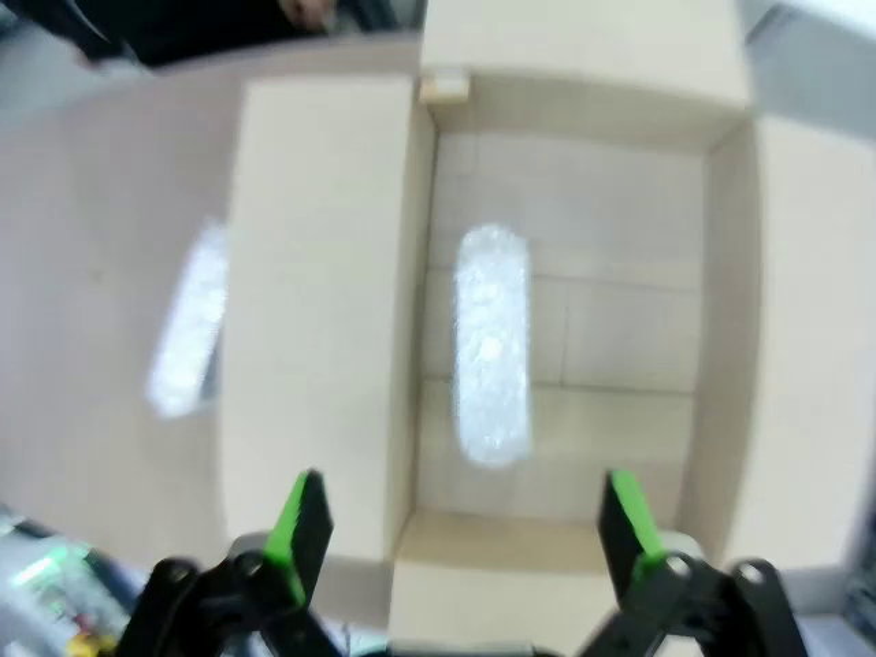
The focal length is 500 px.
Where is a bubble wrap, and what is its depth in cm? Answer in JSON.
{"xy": [490, 277], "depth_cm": 33.5}
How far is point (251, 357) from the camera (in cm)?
32.0
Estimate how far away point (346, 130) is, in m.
0.310
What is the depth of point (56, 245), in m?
0.483
